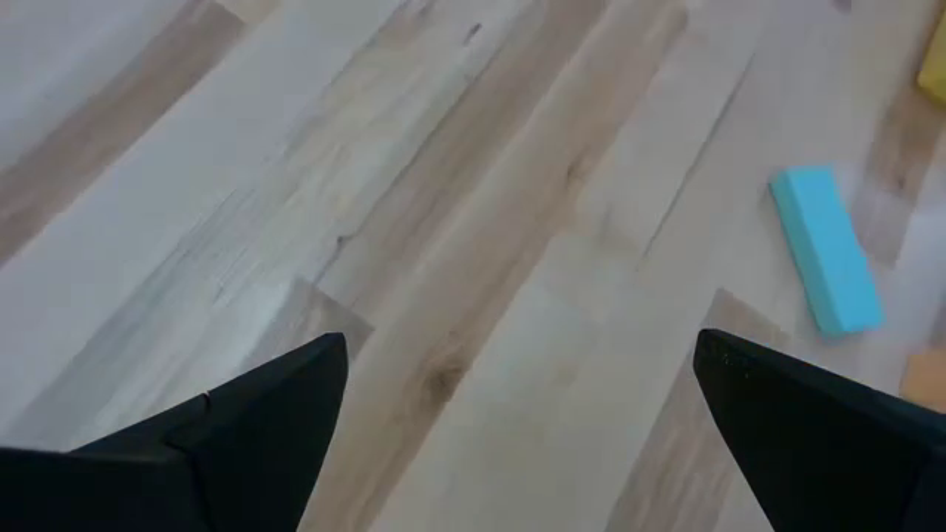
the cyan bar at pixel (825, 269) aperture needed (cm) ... 3.4
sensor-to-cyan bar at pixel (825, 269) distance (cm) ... 24.7
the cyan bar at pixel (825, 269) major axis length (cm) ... 9.1
